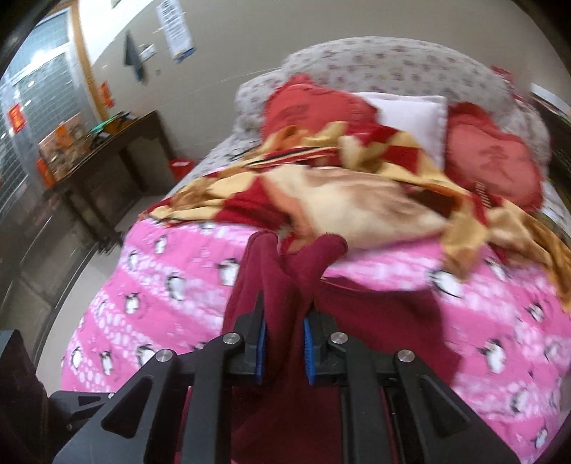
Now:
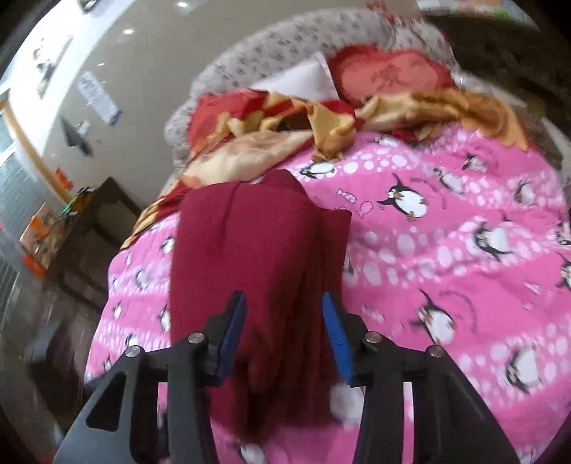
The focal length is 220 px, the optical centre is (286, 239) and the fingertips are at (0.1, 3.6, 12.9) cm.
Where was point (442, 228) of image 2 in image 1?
[500, 384]
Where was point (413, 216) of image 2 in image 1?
[491, 371]
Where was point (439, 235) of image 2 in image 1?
[496, 387]
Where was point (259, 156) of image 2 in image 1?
[391, 227]
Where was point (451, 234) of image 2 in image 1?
[502, 390]
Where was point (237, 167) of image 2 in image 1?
[366, 230]
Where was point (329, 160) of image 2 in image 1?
[456, 278]
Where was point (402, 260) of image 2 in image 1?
[465, 396]
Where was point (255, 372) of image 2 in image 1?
out of view
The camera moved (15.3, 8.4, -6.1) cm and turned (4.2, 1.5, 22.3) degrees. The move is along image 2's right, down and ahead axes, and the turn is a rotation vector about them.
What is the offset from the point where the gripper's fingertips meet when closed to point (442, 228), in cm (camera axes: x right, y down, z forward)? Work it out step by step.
Match in image 1: (500, 384)
Lens distortion: too large to triangulate
Depth ≈ 17.8 cm
Right of the camera ≈ 15.5 cm
Down from the camera ≈ -1.1 cm
Offset = (right, down, depth) - fingertips = (15.5, -1.1, 17.8) - (0.1, 3.6, 12.9) = (15.4, -4.7, 4.9) cm
Would the fingertips close on that exact spot? no
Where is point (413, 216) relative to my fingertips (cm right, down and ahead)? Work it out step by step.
Match in image 1: (491, 371)
Lens distortion: too large to triangulate
Depth ≈ 19.2 cm
Right of the camera ≈ 12.6 cm
Down from the camera ≈ -2.3 cm
Offset = (right, down, depth) - fingertips = (12.6, -2.3, 19.2) - (0.1, 3.6, 12.9) = (12.5, -5.9, 6.3) cm
Would the fingertips close on that exact spot? no
